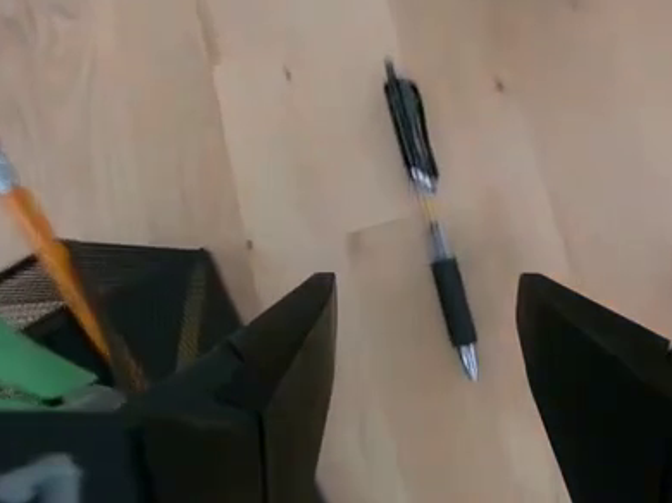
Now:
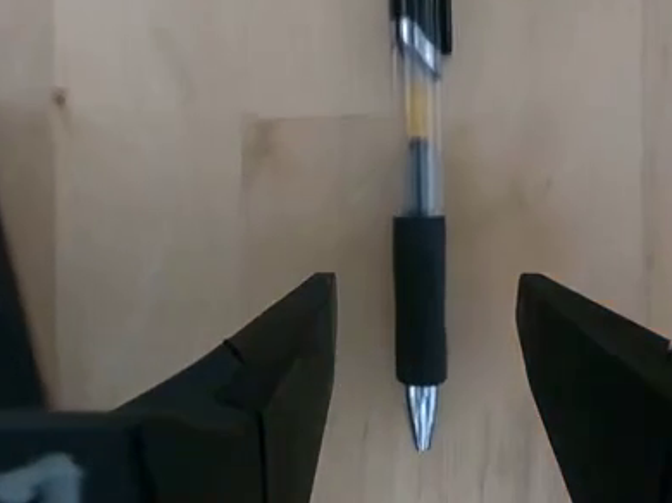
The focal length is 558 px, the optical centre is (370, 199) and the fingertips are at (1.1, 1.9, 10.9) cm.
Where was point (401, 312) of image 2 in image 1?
[445, 311]
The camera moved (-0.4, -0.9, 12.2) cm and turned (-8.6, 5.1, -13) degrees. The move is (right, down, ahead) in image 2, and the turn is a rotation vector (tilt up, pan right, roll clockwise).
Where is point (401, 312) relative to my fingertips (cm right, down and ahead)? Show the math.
Same point in image 1: (445, 311)
Lens distortion: small
Corrected for the turn = (445, 311) rotated by (8.6, -5.1, 13) degrees = (377, 234)
Shift in y = 234 - 312 = -78 px
Pixels from centre = 234 - 199 = 35 px
Depth = (focal length * move down - pixels from centre * move ahead) / shift = (558 * (-0.9) - 35 * 12.2) / (-78) = (-502.2 - 427) / (-78) = -929.2 / (-78) = 11.9 cm
Right of the camera = (x - centre x) * depth / focal length = (401 - 370) * 11.9 / 558 = 0.7 cm
Down from the camera = (y - centre y) * depth / focal length = (312 - 199) * 11.9 / 558 = 2.4 cm
From the fingertips = (right, down, depth) - fingertips = (0.7, 2.4, 11.9) - (1.1, 1.9, 10.9) = (-0.4, 0.5, 1.0) cm
Between the fingers? maybe
